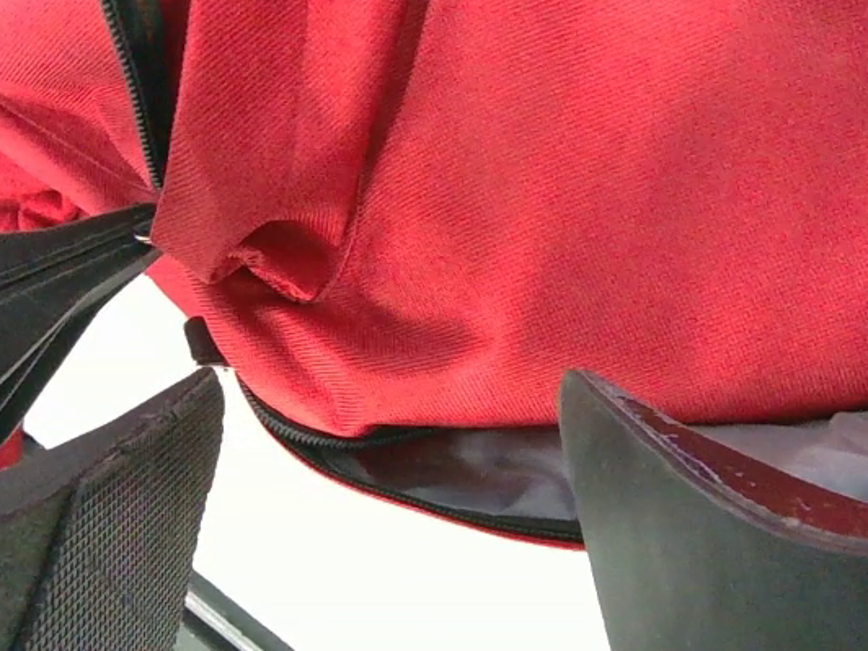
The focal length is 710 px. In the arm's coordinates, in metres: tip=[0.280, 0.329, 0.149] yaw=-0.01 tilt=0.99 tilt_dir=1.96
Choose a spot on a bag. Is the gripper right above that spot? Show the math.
Bag: pixel (651, 144)
Going straight down, the gripper lands at: (486, 367)
Offset right in the image ≈ 0.042 m
Offset up in the image ≈ 0.056 m
Image right, in the arm's axes = (cos(yaw), sin(yaw)) = (cos(-0.01), sin(-0.01)) = (1.000, -0.010)
Image up, in the arm's axes = (-sin(yaw), cos(yaw)) = (0.010, 1.000)
Move = offset right × image right + offset up × image up = 0.042 × (1.000, -0.010) + 0.056 × (0.010, 1.000) = (0.043, 0.056) m
New position = tip + move = (0.280, 0.329) + (0.043, 0.056) = (0.323, 0.385) m
Distance to move = √(0.043² + 0.056²) = 0.071 m
Lined up (within 0.02 m)? 0.071 ≥ 0.02, so no
